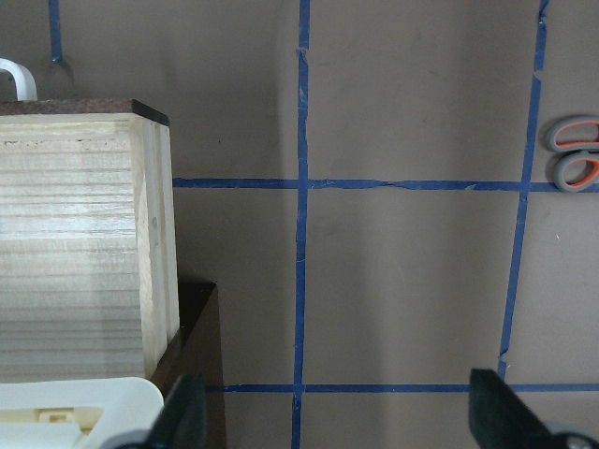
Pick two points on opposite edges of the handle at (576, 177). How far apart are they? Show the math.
Actual span ≈ 4.3 cm
Endpoints: (576, 152), (576, 192)
Apparent span = 192 - 152 = 40 px
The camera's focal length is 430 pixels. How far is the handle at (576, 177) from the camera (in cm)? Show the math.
Depth = focal length × actual span / apparent span = 430 × 4.3 / 40 = 46.2 cm
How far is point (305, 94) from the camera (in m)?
0.440
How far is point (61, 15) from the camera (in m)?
0.418
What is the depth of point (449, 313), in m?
0.493
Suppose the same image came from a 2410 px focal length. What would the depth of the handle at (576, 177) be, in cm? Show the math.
Depth = focal length × actual span / apparent span = 2410 × 4.3 / 40 = 259.1 cm
